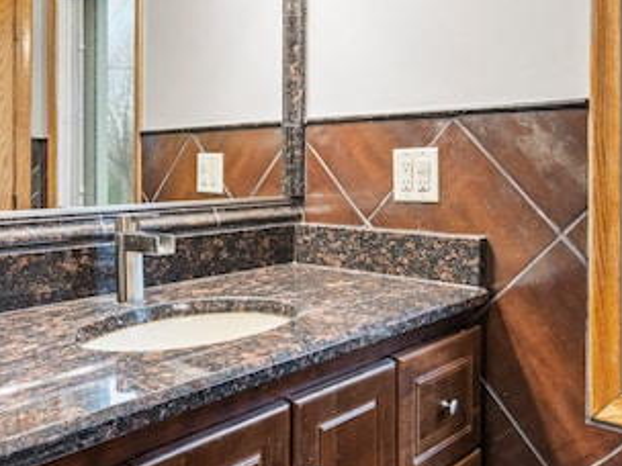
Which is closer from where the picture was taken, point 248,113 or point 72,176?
point 72,176

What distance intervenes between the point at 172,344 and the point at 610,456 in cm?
88

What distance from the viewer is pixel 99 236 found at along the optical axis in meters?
1.32

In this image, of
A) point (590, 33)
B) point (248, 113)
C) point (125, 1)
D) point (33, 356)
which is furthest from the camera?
point (248, 113)

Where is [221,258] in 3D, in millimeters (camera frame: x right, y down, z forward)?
(-210, 57, 1558)

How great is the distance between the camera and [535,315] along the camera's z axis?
1.32 metres

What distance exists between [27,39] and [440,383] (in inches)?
41.3

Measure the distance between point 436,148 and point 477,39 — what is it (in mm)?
259

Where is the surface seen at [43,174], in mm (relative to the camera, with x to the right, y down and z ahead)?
(-524, -120, 1284)

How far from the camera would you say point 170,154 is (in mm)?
1519

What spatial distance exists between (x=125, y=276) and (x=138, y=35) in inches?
22.2

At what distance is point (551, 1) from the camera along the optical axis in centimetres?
122

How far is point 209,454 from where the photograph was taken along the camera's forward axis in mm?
866

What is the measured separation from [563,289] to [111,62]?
3.56ft

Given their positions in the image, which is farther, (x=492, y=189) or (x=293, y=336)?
(x=492, y=189)

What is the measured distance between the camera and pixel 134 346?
3.99 ft

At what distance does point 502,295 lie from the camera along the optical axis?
1.36 m

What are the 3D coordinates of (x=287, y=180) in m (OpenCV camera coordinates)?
(-0.06, -0.14, 1.69)

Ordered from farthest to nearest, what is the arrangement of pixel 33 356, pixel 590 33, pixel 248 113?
1. pixel 248 113
2. pixel 590 33
3. pixel 33 356

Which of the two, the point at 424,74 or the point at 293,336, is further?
the point at 424,74

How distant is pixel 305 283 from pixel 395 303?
11.3 inches

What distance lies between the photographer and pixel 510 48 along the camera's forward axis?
4.24 ft

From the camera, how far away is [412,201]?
4.83ft
